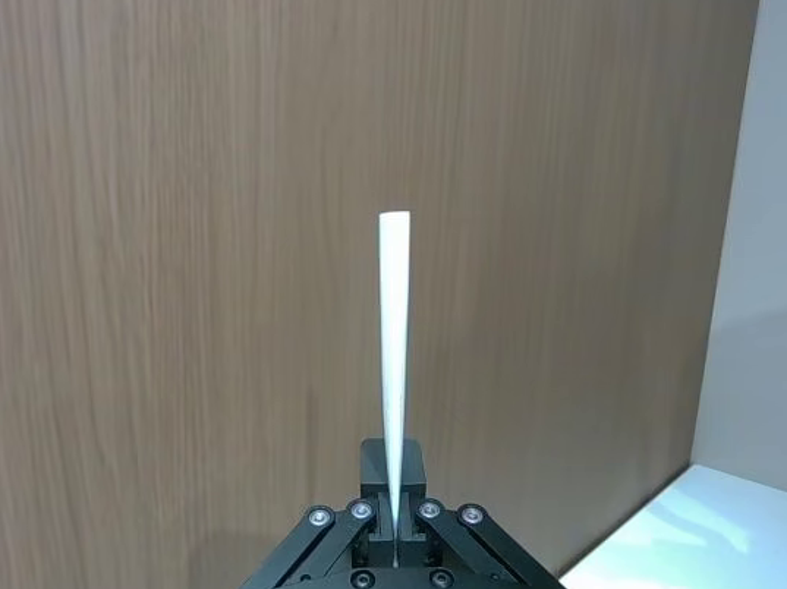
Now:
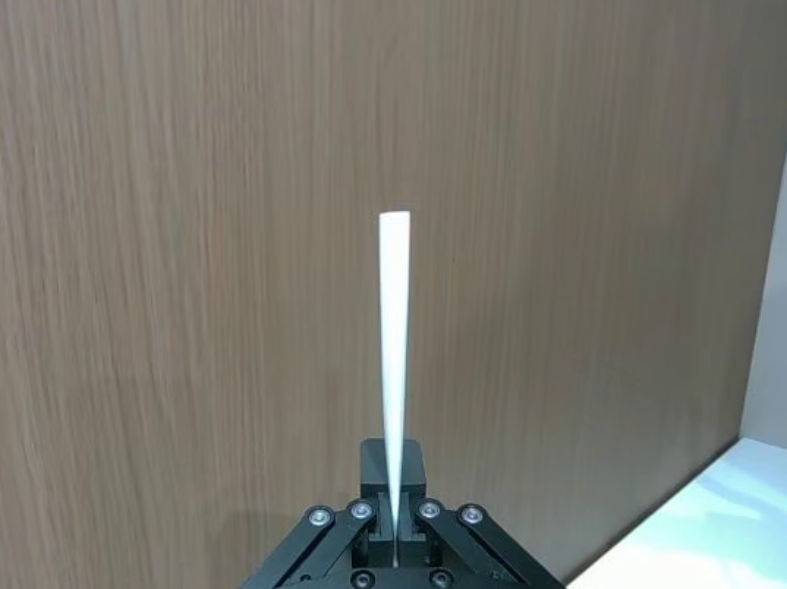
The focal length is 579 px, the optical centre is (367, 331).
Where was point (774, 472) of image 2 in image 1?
[722, 499]
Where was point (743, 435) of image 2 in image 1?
[694, 462]
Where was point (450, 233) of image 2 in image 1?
hidden
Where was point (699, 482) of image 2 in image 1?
[650, 509]
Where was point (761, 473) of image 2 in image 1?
[710, 500]
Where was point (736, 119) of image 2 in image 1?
[681, 162]
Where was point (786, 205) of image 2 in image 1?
[732, 242]
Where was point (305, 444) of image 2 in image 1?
[248, 482]
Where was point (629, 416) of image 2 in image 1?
[579, 447]
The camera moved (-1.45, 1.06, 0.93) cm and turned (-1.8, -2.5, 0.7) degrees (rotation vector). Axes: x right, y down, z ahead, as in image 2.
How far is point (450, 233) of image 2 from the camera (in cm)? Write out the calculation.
In image 1: hidden, so can't triangulate
Depth ≈ 30.4 cm
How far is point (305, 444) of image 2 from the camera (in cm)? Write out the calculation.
In image 1: (248, 482)
Lens distortion: small
Without the rotation = (248, 482) rotated by (1.8, 2.5, -0.7) degrees = (277, 463)
Parallax in x = 277 - 305 = -28 px
Pixels from centre = 277 - 367 = -90 px
Depth = (focal length · move right - pixels from centre · move ahead) / parallax = (579 · (-1.45) - (-90) · 0.93) / (-28) = (-839.55 - (-83.7)) / (-28) = -755.85 / (-28) = 27.0 cm
